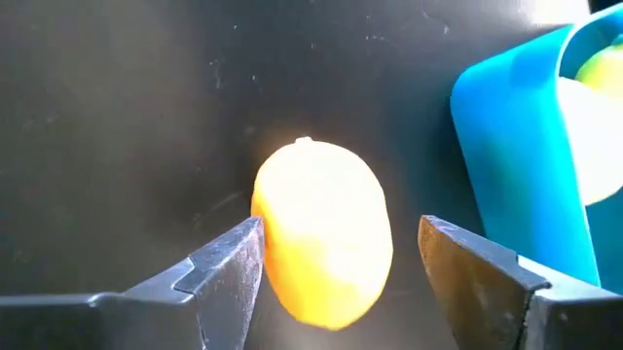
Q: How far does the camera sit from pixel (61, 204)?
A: ~131 mm
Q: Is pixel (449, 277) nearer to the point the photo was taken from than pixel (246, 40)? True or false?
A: true
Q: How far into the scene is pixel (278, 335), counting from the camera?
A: ~163 mm
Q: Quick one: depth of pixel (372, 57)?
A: ~158 mm
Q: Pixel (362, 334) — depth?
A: ~176 mm
